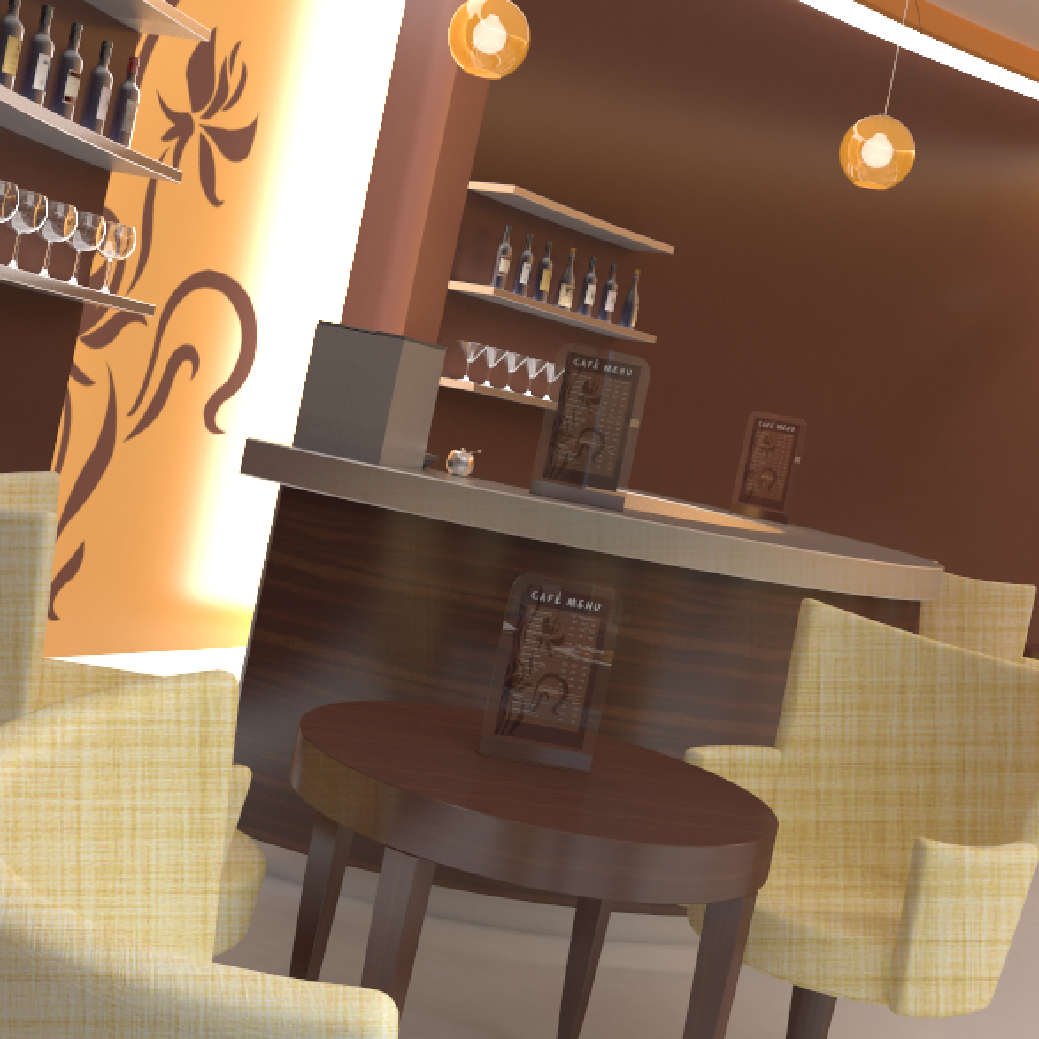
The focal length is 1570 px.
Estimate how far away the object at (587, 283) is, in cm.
746.9
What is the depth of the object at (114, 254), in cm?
480.4
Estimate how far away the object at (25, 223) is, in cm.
431.3
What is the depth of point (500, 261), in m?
6.90
